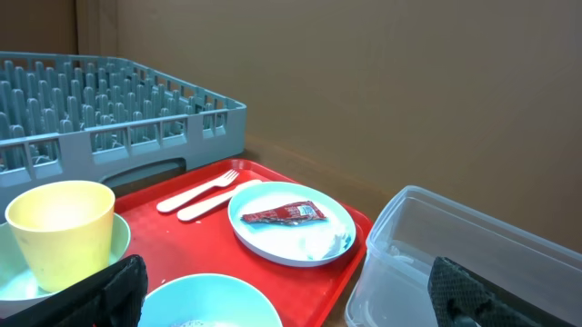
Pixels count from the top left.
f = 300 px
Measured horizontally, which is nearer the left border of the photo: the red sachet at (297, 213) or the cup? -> the cup
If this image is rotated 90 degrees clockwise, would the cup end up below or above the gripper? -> above
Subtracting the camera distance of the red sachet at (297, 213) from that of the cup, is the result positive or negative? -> negative
